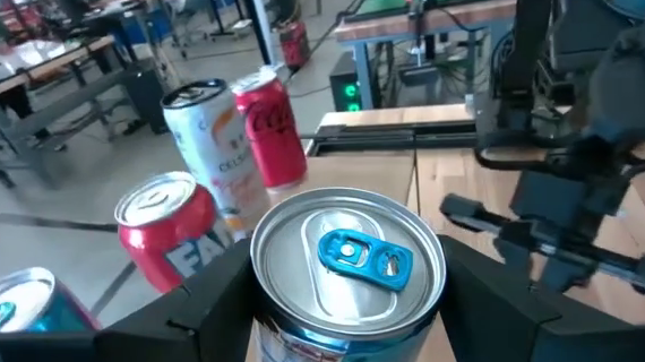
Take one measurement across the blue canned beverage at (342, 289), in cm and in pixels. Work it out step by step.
Actual size ≈ 4.4 cm
Edges: (259, 289), (444, 289)
Size in pixels = 444 - 259 = 185 px
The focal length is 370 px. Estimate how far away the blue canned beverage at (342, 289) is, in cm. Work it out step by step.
Distance from the camera = focal length × actual size / size in pixels = 370 × 4.4 / 185 = 8.8 cm
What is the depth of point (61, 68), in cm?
335.5
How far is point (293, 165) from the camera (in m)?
0.418
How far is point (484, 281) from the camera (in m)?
0.076
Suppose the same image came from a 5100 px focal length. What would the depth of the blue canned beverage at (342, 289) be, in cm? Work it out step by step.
Distance from the camera = focal length × actual size / size in pixels = 5100 × 4.4 / 185 = 121.3 cm
